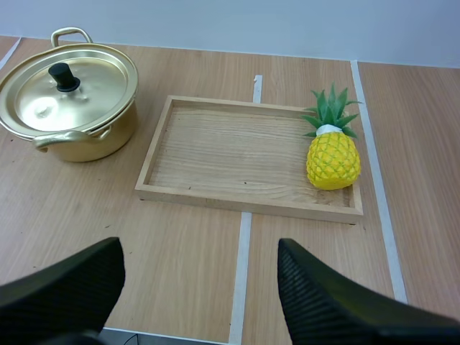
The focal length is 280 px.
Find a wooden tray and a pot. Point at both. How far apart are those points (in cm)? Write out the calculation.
Wooden tray: at (219, 154), depth ≈ 36.9 cm
Pot: at (67, 98), depth ≈ 32.9 cm
Offset in the image plane ≈ 19.0 cm
Depth offset = 36.9 - 32.9 = 4.0 cm
Total distance = √(offset in the image plane² + depth offset²) = √(19.0² + 4.0²) = 19.4 cm
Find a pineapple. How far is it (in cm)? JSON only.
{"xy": [333, 157], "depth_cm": 29.9}
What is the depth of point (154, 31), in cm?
48.3
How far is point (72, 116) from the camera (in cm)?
32.0
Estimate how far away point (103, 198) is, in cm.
34.4
